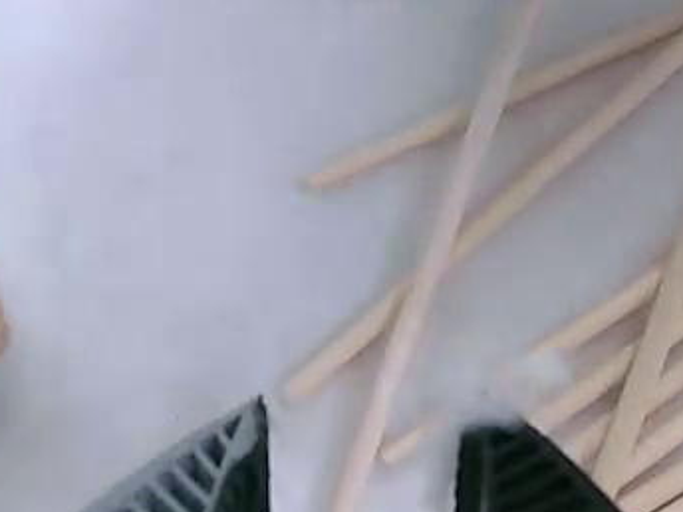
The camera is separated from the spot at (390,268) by 192 mm.
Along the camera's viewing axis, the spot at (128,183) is 198 mm out.
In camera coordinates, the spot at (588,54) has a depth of 194 mm.
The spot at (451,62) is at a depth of 200 mm.
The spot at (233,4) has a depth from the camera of 205 mm.
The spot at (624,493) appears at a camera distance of 178 mm.
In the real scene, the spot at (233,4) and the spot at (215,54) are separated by 12 mm, point to point.
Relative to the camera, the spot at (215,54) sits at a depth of 203 mm.
